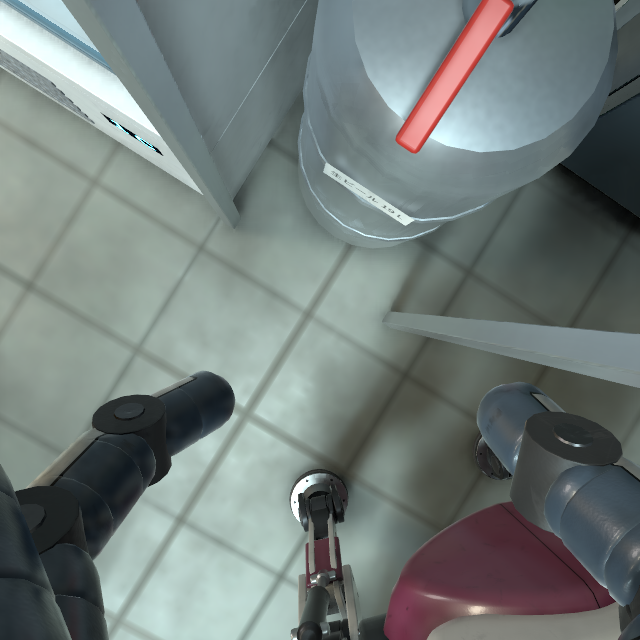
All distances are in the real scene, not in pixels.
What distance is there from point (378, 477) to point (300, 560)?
7.54 inches

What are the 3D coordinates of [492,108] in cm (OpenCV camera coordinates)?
(12.7, -15.6, 35.9)

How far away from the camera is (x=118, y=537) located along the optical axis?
2.617 feet

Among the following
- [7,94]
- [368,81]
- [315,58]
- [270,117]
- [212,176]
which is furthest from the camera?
[7,94]

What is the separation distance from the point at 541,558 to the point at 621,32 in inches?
28.47

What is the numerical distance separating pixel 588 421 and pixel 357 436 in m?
0.732

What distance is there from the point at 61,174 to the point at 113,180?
8.0 centimetres

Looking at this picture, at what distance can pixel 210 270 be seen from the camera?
0.793 metres

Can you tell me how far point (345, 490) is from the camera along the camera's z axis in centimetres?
80.4

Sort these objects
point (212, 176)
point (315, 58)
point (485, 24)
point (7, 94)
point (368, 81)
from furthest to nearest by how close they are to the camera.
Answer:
1. point (7, 94)
2. point (212, 176)
3. point (315, 58)
4. point (368, 81)
5. point (485, 24)

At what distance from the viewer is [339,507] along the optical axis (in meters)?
0.742

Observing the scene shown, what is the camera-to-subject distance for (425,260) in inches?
32.31

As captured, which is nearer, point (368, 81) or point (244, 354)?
point (368, 81)

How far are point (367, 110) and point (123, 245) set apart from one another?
543 mm

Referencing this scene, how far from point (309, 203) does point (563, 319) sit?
1.583ft

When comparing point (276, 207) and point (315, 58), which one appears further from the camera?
point (276, 207)

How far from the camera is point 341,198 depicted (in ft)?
1.838

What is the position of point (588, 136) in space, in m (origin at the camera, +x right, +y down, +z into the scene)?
(0.346, -0.237, 0.628)

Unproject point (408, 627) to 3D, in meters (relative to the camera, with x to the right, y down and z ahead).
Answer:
(0.062, 0.216, 0.342)

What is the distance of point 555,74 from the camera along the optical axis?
36.2 cm

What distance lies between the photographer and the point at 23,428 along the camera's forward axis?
0.779 meters

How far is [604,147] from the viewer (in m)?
0.630

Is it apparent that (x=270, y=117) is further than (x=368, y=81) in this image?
Yes
